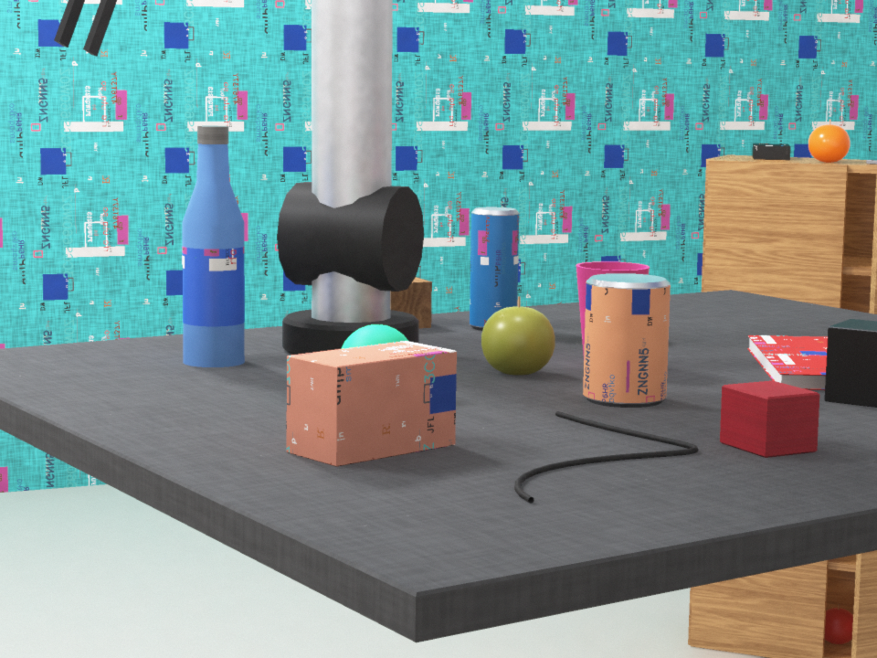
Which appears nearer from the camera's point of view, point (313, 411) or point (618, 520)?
point (618, 520)

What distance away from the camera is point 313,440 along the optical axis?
1341 millimetres

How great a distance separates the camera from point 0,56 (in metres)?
4.667

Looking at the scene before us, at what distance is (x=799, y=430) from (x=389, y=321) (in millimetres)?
544

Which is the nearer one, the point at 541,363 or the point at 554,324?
the point at 541,363

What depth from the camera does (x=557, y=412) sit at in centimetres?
151.8

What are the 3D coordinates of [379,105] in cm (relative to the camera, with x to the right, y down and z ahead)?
(-5.8, -22.2, 177.5)

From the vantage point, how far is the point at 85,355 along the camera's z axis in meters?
1.784

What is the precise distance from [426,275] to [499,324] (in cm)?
353.7

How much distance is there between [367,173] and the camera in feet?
5.830

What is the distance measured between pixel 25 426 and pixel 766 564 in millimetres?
669

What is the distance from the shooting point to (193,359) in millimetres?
1734

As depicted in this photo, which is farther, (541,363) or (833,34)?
(833,34)

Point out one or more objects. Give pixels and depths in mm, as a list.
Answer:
- bottle (213, 260): 1714 mm
- can (492, 262): 1966 mm

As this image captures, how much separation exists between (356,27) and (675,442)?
57.7 centimetres

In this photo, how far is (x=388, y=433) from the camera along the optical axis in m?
1.354

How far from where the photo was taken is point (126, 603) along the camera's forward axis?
388.6 centimetres

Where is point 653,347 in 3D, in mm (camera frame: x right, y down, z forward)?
(187, 16, 1558)
